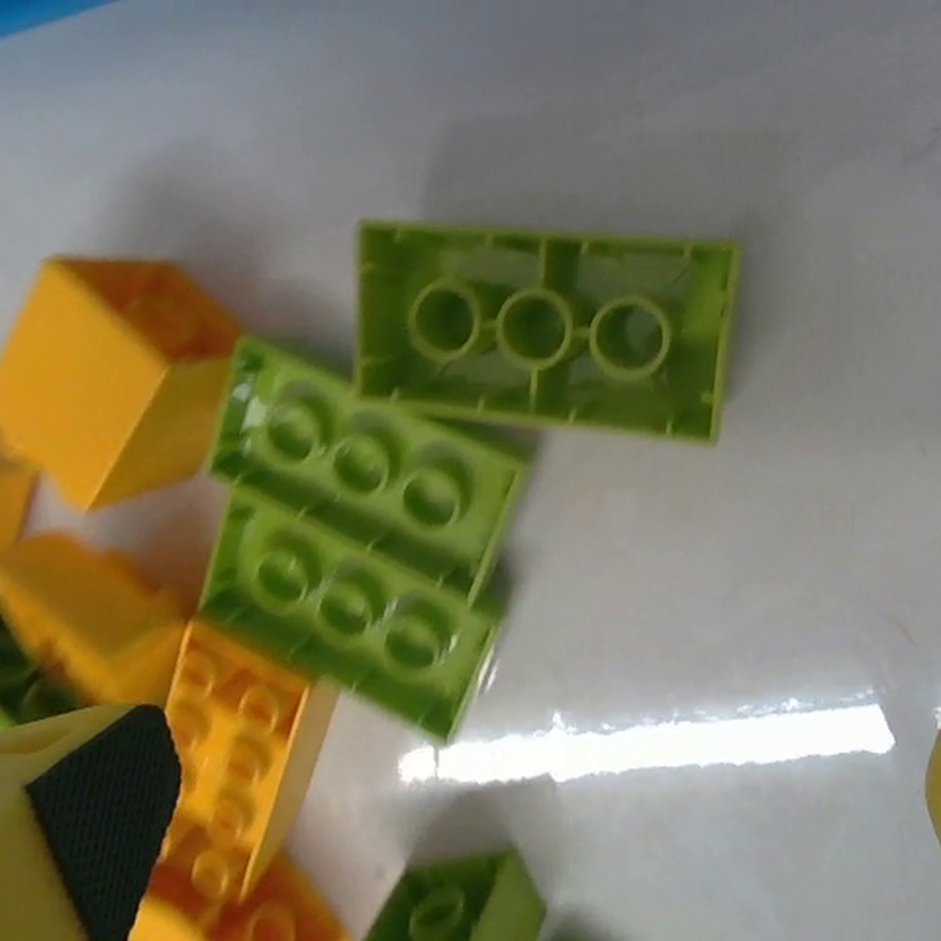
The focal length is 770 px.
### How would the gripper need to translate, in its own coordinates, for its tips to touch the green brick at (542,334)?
0.1 centimeters to the left, 3.3 centimeters up, 6.4 centimeters forward

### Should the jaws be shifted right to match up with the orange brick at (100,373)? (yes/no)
no

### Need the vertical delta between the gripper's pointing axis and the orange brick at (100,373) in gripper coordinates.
2.5 centimeters up

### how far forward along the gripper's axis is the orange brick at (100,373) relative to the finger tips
6.4 centimeters

